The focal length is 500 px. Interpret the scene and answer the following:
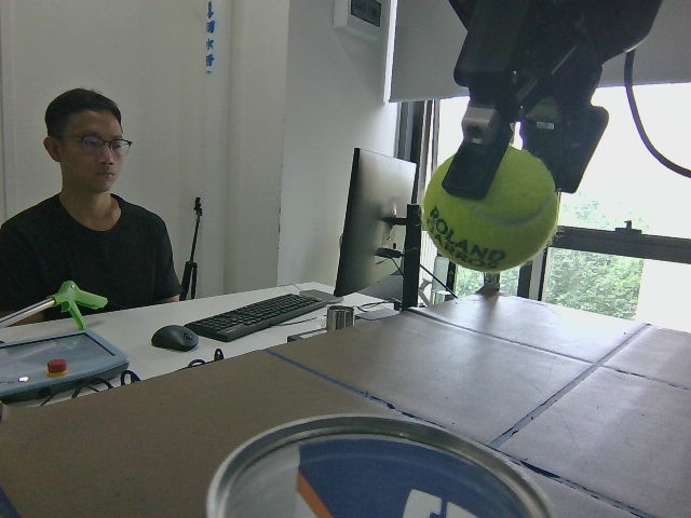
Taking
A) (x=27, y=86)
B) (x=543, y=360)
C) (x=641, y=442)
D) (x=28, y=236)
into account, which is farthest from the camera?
(x=27, y=86)

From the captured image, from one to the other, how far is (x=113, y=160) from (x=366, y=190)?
0.700 meters

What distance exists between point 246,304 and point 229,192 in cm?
127.2

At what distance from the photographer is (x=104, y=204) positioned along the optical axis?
4.517ft

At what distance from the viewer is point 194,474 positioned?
468 mm

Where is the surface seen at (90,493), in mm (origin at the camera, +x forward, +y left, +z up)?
(429, 219, -199)

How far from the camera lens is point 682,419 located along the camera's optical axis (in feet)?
2.148

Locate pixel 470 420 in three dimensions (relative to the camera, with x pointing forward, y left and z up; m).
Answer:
(0.612, -0.151, -0.193)

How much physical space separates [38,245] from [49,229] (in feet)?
0.175

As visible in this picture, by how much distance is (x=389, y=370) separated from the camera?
2.506 ft

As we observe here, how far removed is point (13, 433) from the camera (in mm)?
515

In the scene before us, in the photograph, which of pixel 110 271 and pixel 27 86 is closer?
pixel 110 271

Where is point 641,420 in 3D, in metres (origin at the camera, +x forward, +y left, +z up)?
(0.643, -0.380, -0.204)

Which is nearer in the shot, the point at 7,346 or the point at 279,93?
the point at 7,346

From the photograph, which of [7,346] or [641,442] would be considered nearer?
[641,442]

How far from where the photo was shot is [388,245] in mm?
1302

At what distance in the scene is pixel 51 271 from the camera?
127.2 centimetres

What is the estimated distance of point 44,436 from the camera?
51.4 centimetres

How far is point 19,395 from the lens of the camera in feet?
2.591

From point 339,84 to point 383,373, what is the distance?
2.119 metres

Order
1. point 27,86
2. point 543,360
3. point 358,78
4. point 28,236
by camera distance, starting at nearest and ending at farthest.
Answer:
point 543,360 → point 28,236 → point 27,86 → point 358,78

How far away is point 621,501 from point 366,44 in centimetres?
260.8

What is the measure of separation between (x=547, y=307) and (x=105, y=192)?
119.9 centimetres
